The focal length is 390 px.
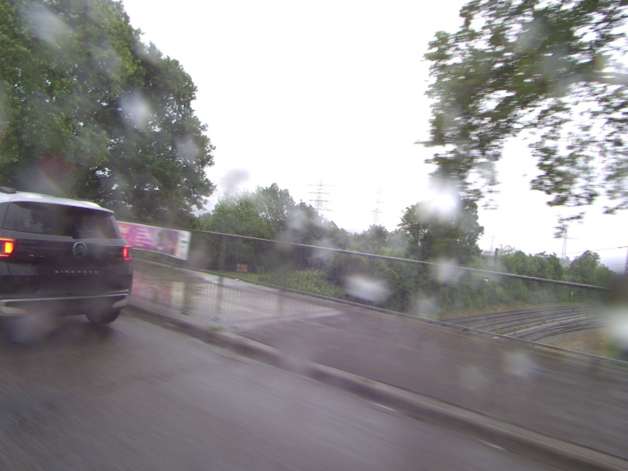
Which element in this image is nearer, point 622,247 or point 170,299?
point 170,299

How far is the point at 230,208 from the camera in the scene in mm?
58887

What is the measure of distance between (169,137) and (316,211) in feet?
118

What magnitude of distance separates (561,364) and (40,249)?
1445 inches

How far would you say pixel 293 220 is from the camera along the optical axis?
6806 cm

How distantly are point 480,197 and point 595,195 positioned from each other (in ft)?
15.2

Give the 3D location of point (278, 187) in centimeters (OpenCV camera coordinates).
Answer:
(-626, -807, 6904)

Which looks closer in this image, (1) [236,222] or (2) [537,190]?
(2) [537,190]

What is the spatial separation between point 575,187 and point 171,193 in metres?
28.1

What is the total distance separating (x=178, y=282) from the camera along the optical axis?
375 inches

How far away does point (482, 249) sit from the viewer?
66864mm

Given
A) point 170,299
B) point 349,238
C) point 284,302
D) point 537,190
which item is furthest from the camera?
point 349,238

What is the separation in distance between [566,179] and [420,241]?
46645mm

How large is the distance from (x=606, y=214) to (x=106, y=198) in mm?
36649

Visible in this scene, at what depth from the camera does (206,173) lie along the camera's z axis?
124 feet

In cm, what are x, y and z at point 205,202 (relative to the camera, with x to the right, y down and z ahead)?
(-1044, -308, 3803)

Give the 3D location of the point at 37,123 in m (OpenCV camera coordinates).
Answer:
(-14.62, -5.73, 21.33)

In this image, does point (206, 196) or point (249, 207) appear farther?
point (249, 207)

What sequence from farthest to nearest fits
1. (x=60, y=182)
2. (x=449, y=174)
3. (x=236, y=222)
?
(x=236, y=222)
(x=60, y=182)
(x=449, y=174)

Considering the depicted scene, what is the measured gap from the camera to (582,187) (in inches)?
479

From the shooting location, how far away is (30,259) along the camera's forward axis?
3.70m

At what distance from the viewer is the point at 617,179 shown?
12.4m

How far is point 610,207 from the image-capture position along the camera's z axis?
12.5 m
